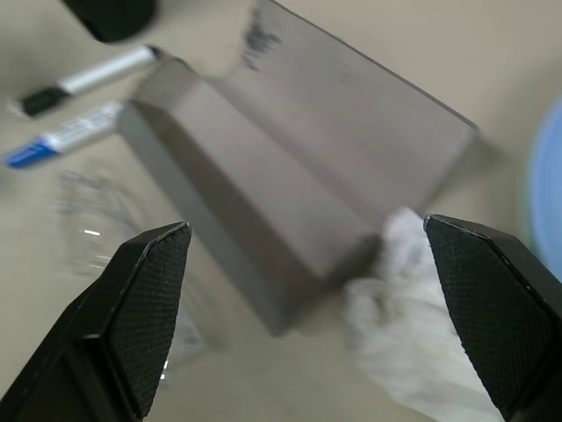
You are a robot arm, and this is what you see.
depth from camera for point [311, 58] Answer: about 8.4 inches
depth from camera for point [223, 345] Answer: about 6.2 inches
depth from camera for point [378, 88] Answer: about 7.4 inches
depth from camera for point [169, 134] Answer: about 8.3 inches
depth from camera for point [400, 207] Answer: about 6.3 inches
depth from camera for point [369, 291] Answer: about 5.8 inches
